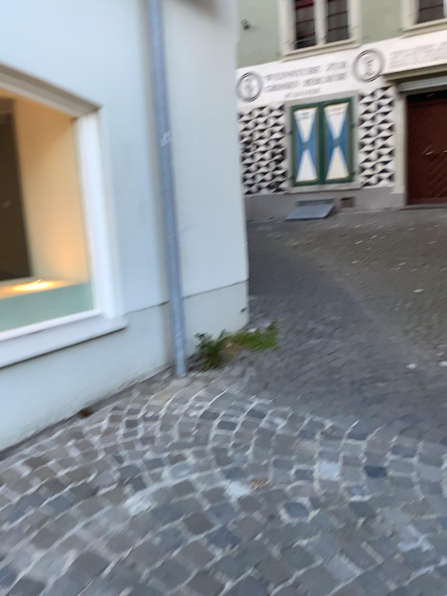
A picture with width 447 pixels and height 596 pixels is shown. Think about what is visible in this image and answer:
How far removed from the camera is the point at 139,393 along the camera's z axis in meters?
2.87

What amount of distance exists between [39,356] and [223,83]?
2200 millimetres

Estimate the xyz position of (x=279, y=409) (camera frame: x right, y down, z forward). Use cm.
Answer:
(30, 63, 263)

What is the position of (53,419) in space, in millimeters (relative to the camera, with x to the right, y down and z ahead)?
(-843, 637, 2473)

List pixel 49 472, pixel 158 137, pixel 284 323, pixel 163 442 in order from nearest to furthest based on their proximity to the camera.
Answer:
pixel 49 472 < pixel 163 442 < pixel 158 137 < pixel 284 323

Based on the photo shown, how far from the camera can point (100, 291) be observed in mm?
2713

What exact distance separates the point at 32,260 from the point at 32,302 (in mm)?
585

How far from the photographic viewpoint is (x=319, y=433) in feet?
7.84

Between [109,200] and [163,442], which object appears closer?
[163,442]

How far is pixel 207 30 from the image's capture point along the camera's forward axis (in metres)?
3.18

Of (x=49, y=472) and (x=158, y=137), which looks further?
(x=158, y=137)

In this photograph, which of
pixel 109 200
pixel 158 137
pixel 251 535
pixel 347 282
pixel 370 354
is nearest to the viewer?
pixel 251 535

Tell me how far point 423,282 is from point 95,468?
3593 millimetres

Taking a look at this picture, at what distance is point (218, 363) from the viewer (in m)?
3.22

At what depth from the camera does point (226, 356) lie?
130 inches

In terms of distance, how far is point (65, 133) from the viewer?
276cm

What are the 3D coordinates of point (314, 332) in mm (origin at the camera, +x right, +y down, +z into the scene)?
(681, 308, 3676)

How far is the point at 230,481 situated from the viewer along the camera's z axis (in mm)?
1998

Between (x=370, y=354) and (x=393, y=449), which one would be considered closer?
(x=393, y=449)

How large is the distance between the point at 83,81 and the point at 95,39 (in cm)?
21

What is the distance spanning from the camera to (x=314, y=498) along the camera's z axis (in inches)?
75.7

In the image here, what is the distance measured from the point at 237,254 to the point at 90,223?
3.89ft

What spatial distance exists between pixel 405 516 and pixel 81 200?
2143 millimetres
